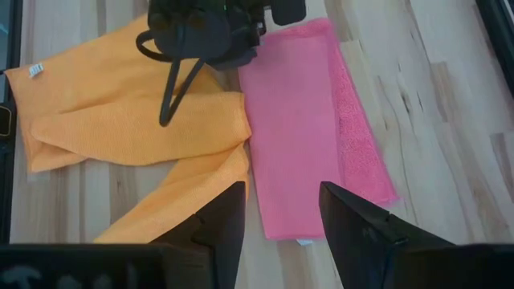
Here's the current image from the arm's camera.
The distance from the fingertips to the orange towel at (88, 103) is fifteen inches.
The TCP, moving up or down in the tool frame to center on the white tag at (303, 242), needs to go seven inches down.
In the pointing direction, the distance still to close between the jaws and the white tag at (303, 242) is seven inches.
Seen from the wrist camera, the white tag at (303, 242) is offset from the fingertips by two inches right.
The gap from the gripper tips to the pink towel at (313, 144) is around ten inches.
